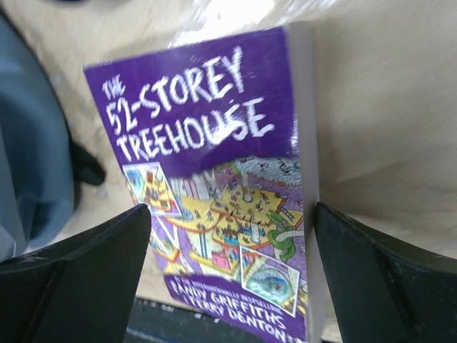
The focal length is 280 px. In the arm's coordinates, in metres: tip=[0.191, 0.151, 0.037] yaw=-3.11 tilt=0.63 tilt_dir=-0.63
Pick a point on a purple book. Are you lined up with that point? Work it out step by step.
Purple book: pixel (202, 118)
Spot straight below the gripper: (231, 209)
Gap right in the image ~ -0.012 m
Gap up in the image ~ 0.049 m
Image right, in the arm's axes = (cos(yaw), sin(yaw)) = (cos(-3.11), sin(-3.11)) = (-1.000, -0.032)
Image up, in the arm's axes = (-sin(yaw), cos(yaw)) = (0.032, -1.000)
Move = gap right * image right + gap up * image up = -0.012 * (-1.000, -0.032) + 0.049 * (0.032, -1.000) = (0.014, -0.049) m
New position = tip + move = (0.191, 0.151) + (0.014, -0.049) = (0.205, 0.102) m
Length of the move = sqrt(0.014**2 + (-0.049)**2) = 0.051 m
Lined up (within 0.02 m)? 0.051 >= 0.02, so no
